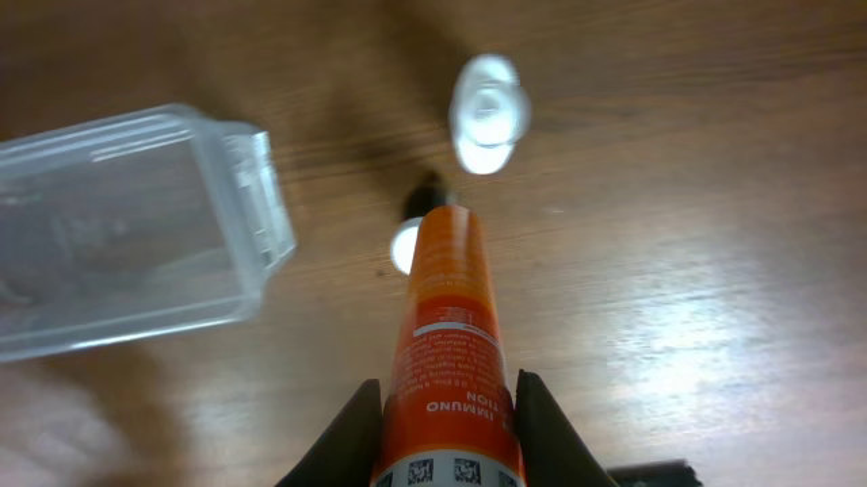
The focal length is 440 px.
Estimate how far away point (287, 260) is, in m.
0.367
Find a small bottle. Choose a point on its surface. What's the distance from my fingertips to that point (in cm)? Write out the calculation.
Where the fingertips would meet: at (428, 403), depth ≈ 9.5 cm
Small bottle: at (489, 115), depth ≈ 20.2 cm
Ahead = object depth - fingertip depth = 20.2 - 9.5 = 10.7 cm
Right of the fingertips ≈ 2.8 cm
Down from the fingertips ≈ -9.3 cm
Total distance = √(ahead² + right² + down²) = √(10.7² + 2.8² + (-9.3)²) = 14.5 cm
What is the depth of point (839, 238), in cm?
32.4
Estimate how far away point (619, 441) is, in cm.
39.1
